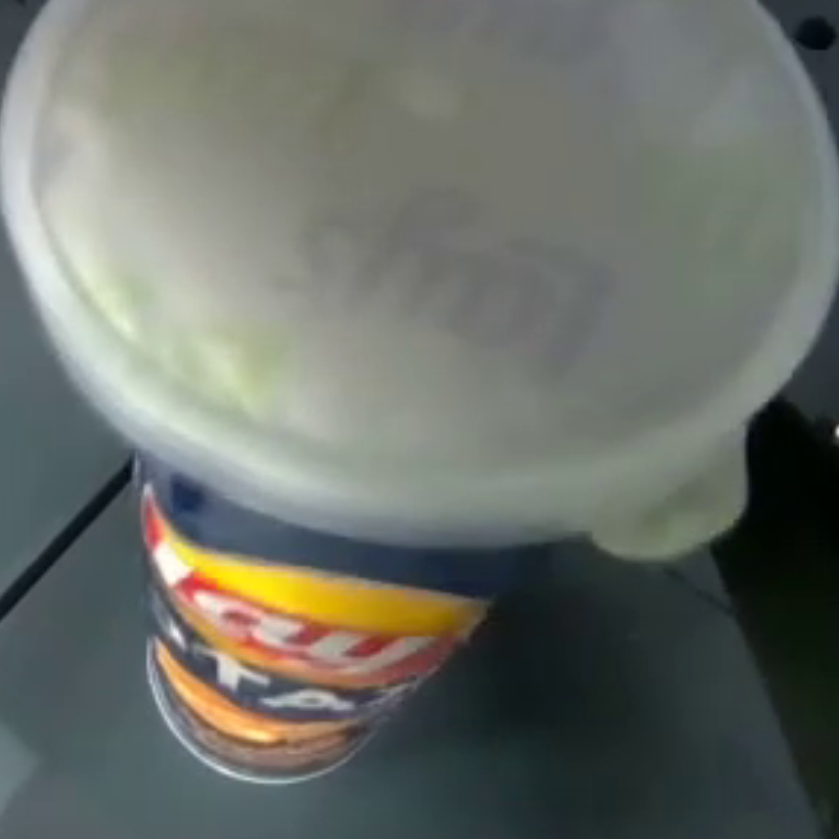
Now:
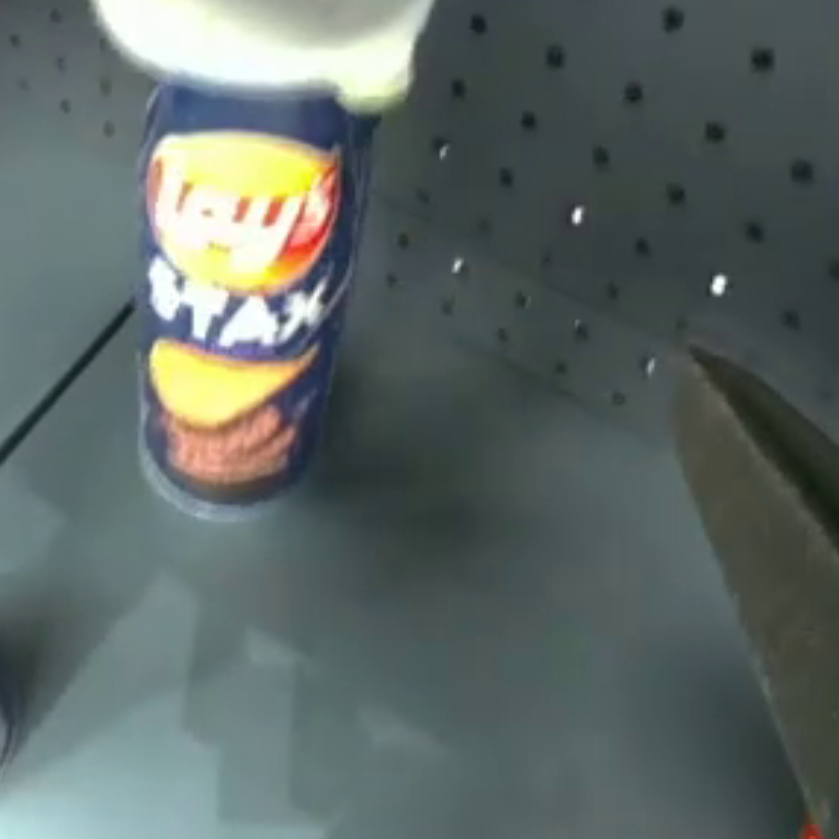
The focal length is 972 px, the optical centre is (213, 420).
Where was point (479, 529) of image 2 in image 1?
[605, 832]
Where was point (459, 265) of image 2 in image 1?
hidden
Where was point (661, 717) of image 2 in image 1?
out of view
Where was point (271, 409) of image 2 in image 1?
[332, 735]
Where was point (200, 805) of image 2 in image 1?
out of view
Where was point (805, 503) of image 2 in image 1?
on the gripper
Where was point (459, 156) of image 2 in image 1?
hidden
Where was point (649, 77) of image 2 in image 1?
out of view
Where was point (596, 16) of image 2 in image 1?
out of view
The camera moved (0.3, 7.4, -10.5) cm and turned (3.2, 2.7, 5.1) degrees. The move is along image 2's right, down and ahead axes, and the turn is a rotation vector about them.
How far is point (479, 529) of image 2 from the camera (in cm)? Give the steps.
In image 1: (605, 832)
Lens distortion: small
With the camera's turn undone = (605, 832) rotated by (-3.2, -2.7, -5.1) degrees = (599, 854)
Shift in y = 854 - 529 = 325 px
Pixels from centre = 854 - 420 = 434 px
Depth = (focal length * move down - pixels from centre * move ahead) / shift = (972 * 7.4 - 434 * (-10.5)) / 325 = (7192.8 - (-4557)) / 325 = 11749.8 / 325 = 36.2 cm
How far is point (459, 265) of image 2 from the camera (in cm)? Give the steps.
In image 1: hidden, so can't triangulate
Depth by eye ≈ 38.1 cm
